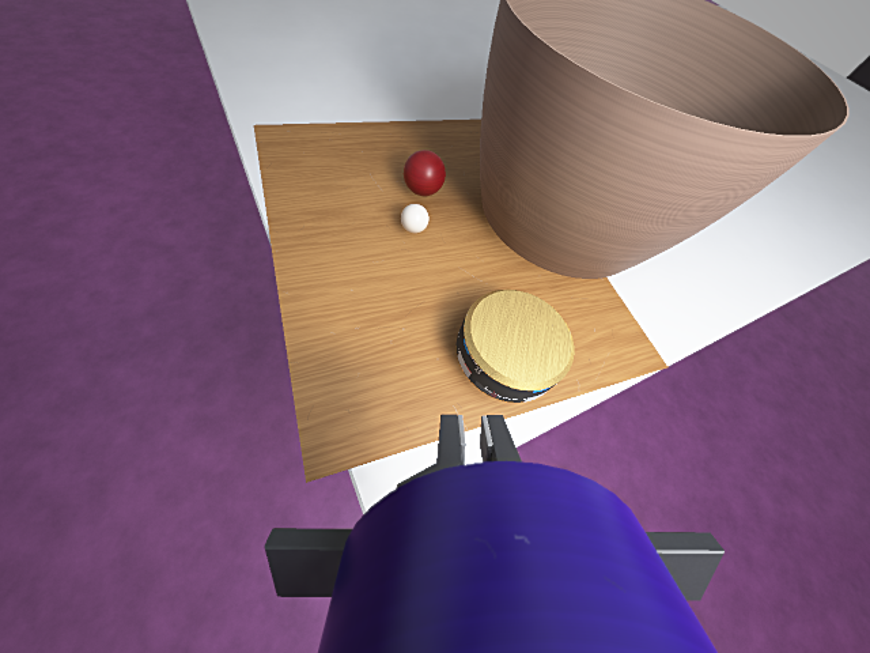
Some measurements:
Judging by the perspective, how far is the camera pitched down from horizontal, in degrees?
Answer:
58
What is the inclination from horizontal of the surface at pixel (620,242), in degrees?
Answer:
77
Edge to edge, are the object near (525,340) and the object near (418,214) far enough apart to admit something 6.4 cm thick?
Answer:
Yes
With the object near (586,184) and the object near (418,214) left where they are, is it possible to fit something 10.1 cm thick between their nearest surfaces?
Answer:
No
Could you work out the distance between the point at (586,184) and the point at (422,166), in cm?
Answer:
15.9
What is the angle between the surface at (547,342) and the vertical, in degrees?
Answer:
90
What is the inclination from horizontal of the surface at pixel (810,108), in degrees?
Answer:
89
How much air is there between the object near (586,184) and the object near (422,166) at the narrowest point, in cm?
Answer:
3.4
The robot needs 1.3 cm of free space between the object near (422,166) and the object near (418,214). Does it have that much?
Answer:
Yes
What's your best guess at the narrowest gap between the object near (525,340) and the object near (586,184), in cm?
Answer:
5.2
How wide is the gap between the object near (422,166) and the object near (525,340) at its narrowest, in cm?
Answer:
13.6
